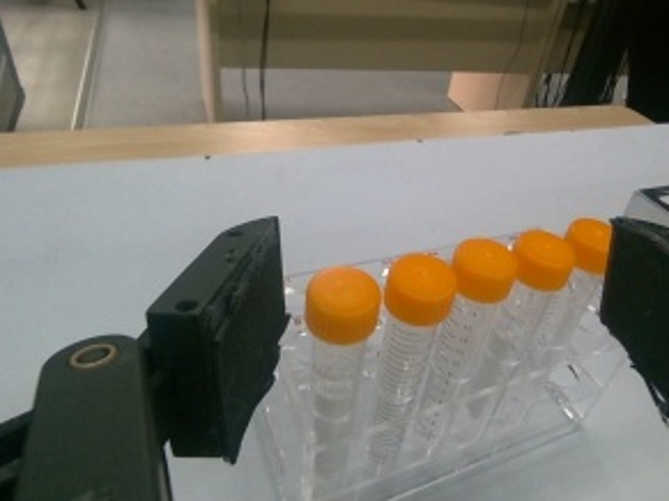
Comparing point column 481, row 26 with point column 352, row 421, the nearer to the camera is point column 352, row 421.
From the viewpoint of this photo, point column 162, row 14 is 306cm away.
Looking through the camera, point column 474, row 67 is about 171cm away.
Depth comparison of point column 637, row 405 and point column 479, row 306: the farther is point column 637, row 405.
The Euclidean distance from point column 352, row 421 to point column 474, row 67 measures 177cm.
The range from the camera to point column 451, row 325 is 17cm.
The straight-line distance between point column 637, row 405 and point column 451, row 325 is 17cm.
